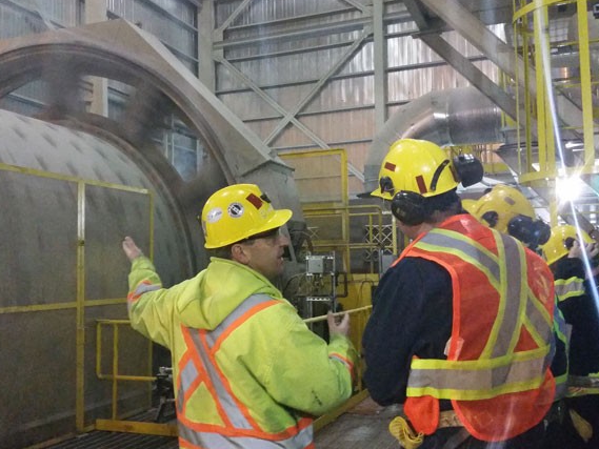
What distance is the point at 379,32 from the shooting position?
50.1 feet

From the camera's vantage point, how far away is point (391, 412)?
17.5ft

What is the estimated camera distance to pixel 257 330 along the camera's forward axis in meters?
1.69

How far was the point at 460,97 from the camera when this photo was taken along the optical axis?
8.89 m

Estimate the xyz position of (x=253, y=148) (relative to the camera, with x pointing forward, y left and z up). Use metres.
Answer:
(5.28, 0.39, 0.65)

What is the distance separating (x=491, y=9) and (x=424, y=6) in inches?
22.4

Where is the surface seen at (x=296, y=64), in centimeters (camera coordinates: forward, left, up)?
(1643, 8, 424)

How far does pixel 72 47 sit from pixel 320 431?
3964 mm

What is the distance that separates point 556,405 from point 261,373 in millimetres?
1840

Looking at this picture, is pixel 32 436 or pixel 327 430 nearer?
pixel 32 436

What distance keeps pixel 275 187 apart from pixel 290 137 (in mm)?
11023

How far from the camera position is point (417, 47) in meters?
15.1

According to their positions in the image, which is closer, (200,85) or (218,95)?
(200,85)

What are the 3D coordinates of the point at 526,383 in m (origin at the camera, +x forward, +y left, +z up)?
(1.69, -0.62, -0.44)

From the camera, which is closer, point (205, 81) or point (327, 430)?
point (327, 430)

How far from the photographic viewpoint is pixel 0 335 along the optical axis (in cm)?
369

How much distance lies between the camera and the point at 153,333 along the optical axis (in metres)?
2.03

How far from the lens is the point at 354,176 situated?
15495 millimetres

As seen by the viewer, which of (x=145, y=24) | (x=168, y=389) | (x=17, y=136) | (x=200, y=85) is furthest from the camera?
(x=145, y=24)

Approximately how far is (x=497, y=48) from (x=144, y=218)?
9.90 feet

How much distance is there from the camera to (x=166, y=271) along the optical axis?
18.0 ft

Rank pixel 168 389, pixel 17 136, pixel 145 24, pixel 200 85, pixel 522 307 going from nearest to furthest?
pixel 522 307 < pixel 168 389 < pixel 17 136 < pixel 200 85 < pixel 145 24

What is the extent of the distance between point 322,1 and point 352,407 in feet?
42.5
